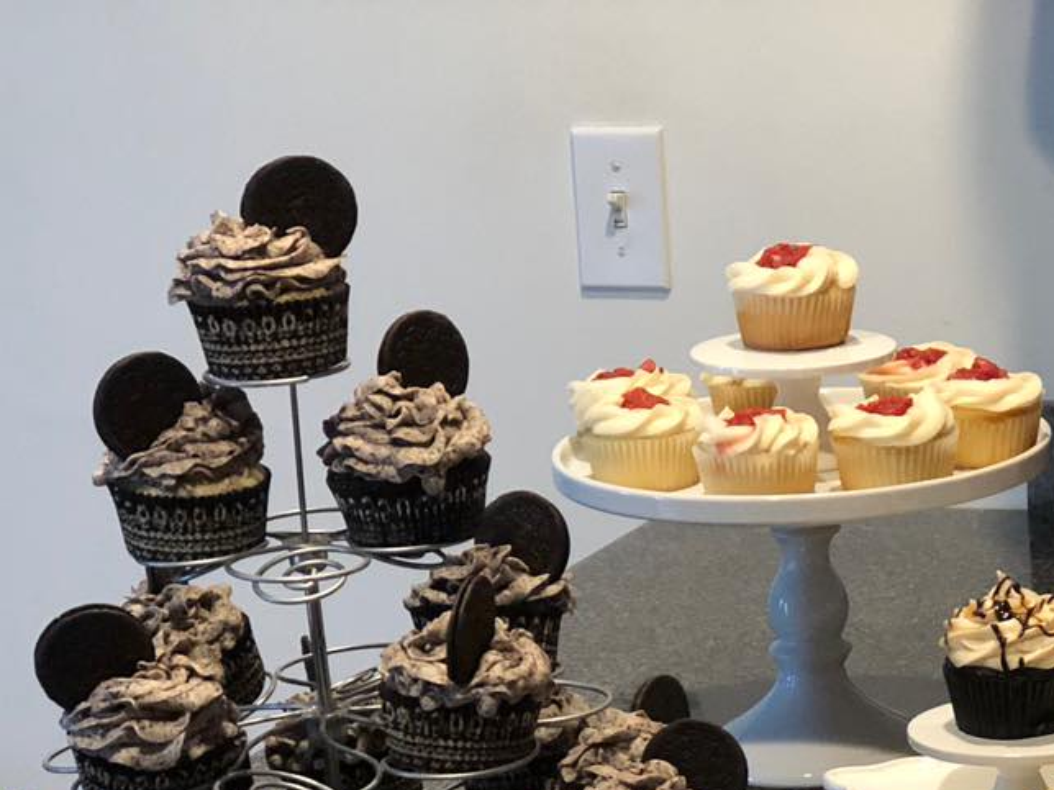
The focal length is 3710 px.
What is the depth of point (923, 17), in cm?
218.1
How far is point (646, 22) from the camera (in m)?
2.24
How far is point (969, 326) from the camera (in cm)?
224.7
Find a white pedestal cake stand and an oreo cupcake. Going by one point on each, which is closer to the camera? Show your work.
White pedestal cake stand: pixel (804, 576), depth ~ 189.0 cm
Oreo cupcake: pixel (272, 276), depth ~ 149.9 cm
Compare the depths: 149.9 < 189.0
Closer: oreo cupcake
